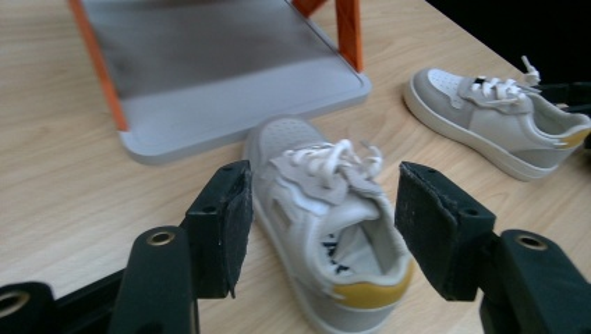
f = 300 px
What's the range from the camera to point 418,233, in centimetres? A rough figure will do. 9 cm
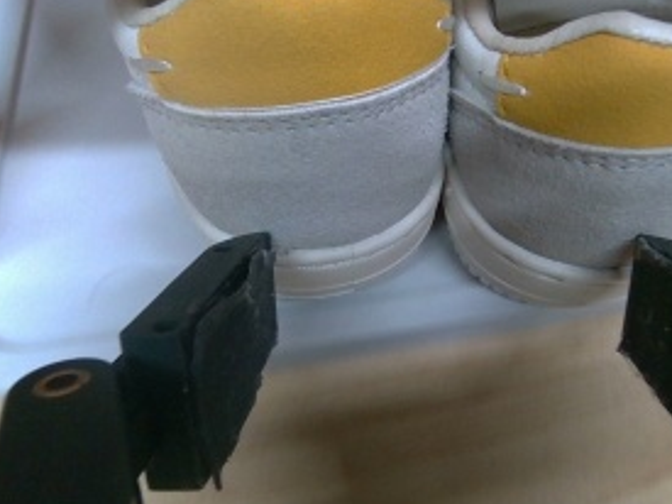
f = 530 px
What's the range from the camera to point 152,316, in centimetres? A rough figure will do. 7 cm
